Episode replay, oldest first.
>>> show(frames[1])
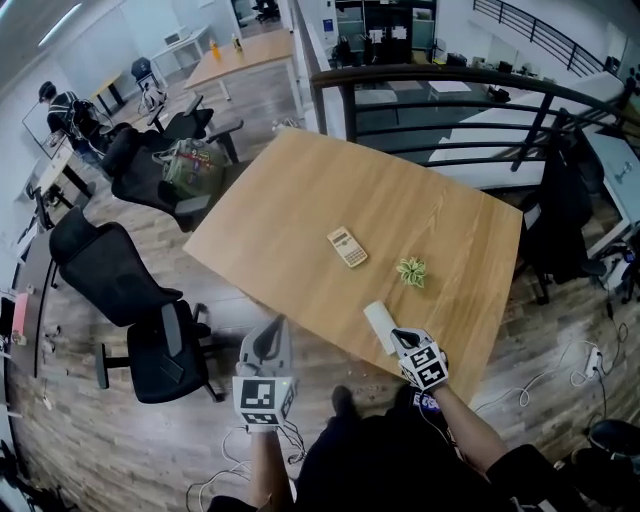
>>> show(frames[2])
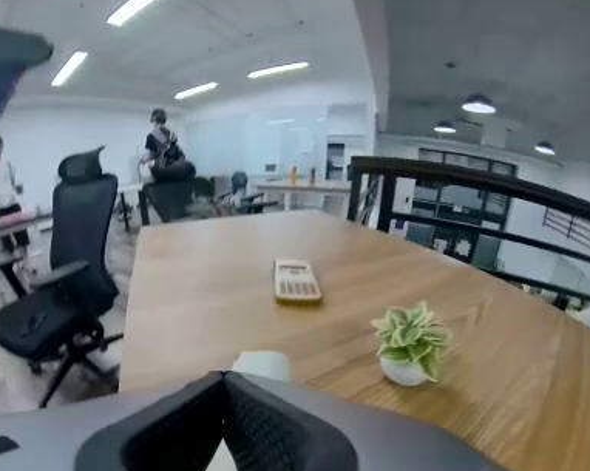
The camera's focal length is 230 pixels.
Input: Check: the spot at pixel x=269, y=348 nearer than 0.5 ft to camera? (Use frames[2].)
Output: no
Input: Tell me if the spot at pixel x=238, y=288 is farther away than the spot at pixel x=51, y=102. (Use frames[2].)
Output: no
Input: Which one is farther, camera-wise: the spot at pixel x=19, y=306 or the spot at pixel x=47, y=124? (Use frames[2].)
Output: the spot at pixel x=47, y=124
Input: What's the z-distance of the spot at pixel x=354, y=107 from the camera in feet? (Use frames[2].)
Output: 16.6 ft
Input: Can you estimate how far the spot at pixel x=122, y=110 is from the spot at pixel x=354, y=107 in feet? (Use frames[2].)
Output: 18.4 ft
